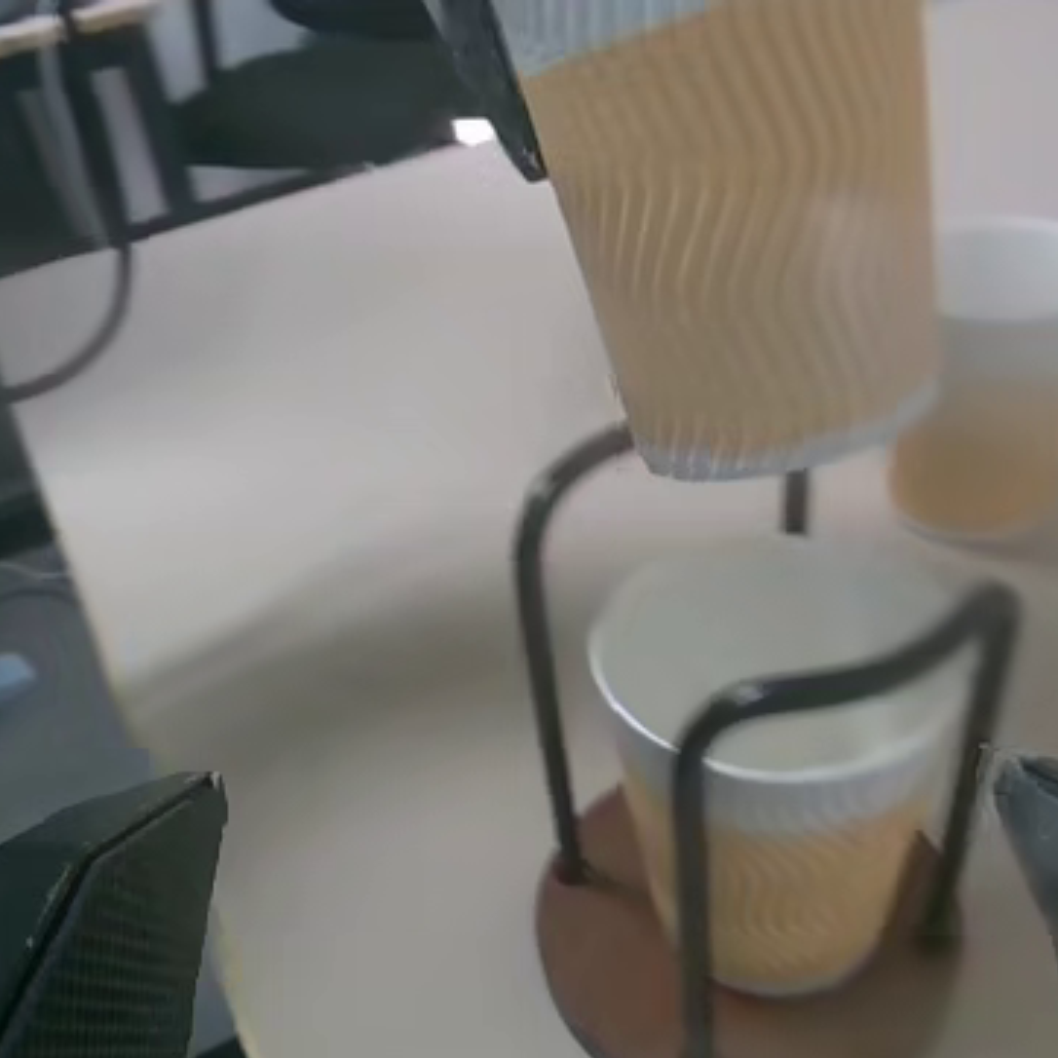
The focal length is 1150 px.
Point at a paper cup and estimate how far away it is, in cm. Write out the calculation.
Location: (1027, 284)
Opposite edges: (972, 539), (1041, 219)
Apparent size = sqrt((1041 - 972)^2 + (539 - 219)^2) = 327 px
True size ≈ 10.3 cm
Distance from the camera = focal length * true size / apparent size = 1150 * 10.3 / 327 = 36.2 cm
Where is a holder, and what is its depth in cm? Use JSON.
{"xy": [805, 1053], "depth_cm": 26.1}
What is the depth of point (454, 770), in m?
0.345
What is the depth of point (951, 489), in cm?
37.9
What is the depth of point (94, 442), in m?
0.510
